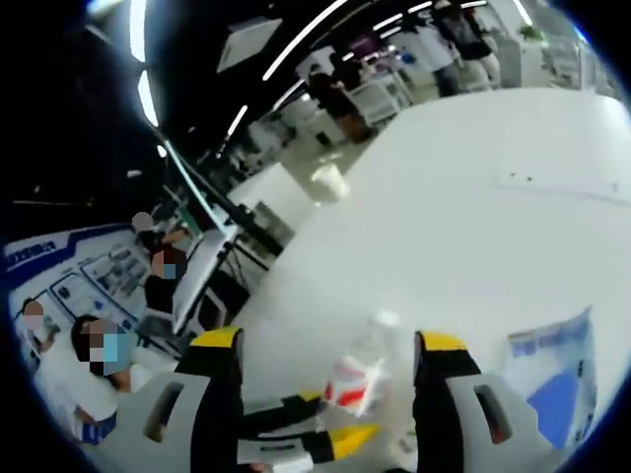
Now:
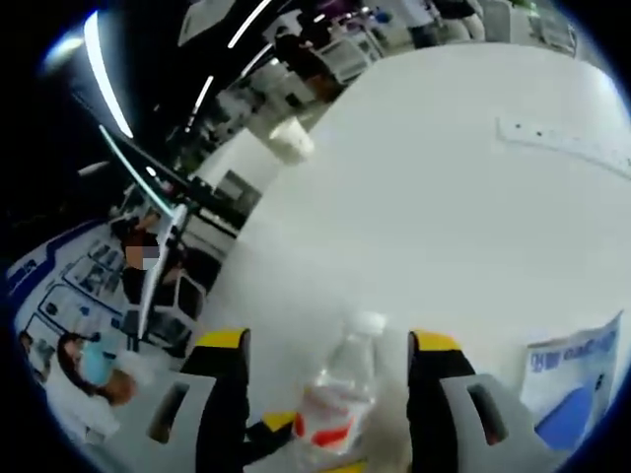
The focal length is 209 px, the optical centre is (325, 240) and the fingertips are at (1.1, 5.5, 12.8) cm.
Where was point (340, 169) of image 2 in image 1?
[371, 211]
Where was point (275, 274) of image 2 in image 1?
[311, 291]
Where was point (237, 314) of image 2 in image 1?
[271, 323]
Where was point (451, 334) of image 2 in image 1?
[454, 333]
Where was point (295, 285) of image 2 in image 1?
[328, 299]
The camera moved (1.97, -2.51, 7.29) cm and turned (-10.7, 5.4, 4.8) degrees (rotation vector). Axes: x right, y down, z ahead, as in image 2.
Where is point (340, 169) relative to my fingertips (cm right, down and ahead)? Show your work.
In image 1: (371, 211)
Lens distortion: small
Corrected for the turn = (371, 211) rotated by (10.7, -5.4, -4.8) degrees = (348, 167)
Parallax in x = 348 − 340 = 8 px, too small to triangulate
Depth by eye ≈ 33.2 cm
Right of the camera ≈ 2.4 cm
Down from the camera ≈ -11.7 cm
From the fingertips = (right, down, depth) − fingertips = (2.4, -11.7, 33.2) − (1.1, 5.5, 12.8) = (1.3, -17.2, 20.4) cm
Between the fingers? no
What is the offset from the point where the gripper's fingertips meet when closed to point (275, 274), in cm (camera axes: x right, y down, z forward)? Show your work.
In image 1: (311, 291)
Lens distortion: small
Corrected for the turn = (311, 291) rotated by (10.7, -5.4, -4.8) degrees = (294, 253)
Parallax in y = 253 − 274 = -21 px
Pixels from centre = 253 − 240 = 13 px
Depth = (focal length × move down − pixels from centre × move ahead) / parallax = (209 × (-2.51) − 13 × 7.29) / (-21) = (-524.59 − 94.77) / (-21) = -619.36 / (-21) = 29.5 cm
Right of the camera ≈ -7.3 cm
Down from the camera ≈ 4.9 cm
From the fingertips = (right, down, depth) − fingertips = (-7.3, 4.9, 29.5) − (1.1, 5.5, 12.8) = (-8.4, -0.6, 16.7) cm
Between the fingers? no
